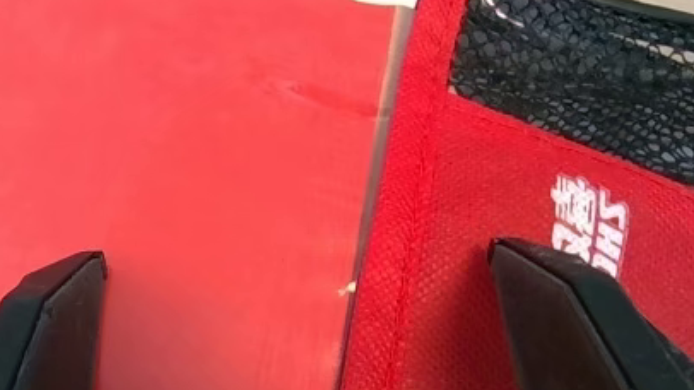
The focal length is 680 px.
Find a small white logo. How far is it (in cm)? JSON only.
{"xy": [594, 223], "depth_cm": 13.1}
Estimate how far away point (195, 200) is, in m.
0.133
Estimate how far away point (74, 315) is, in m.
0.103
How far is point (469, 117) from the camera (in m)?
0.142
